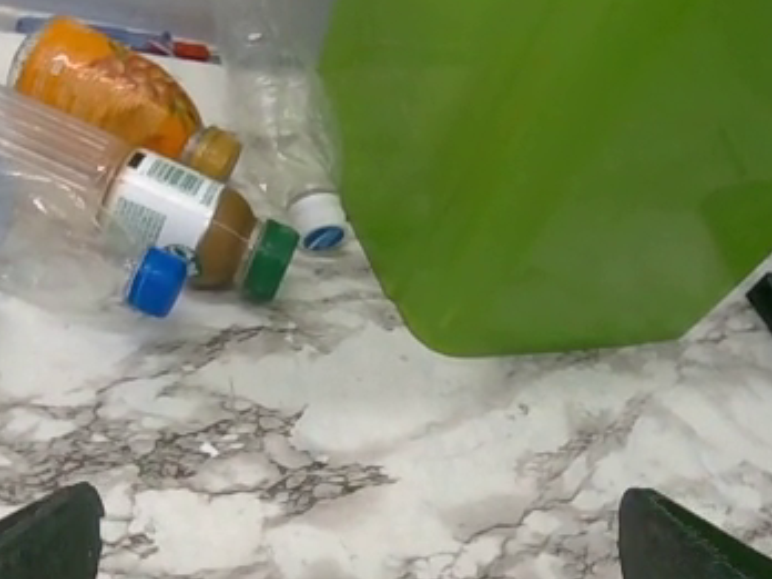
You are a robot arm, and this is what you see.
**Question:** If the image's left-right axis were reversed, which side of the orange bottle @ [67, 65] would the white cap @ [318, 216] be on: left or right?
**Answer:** left

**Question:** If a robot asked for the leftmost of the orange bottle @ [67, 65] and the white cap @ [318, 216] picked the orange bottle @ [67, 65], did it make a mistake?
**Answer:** no

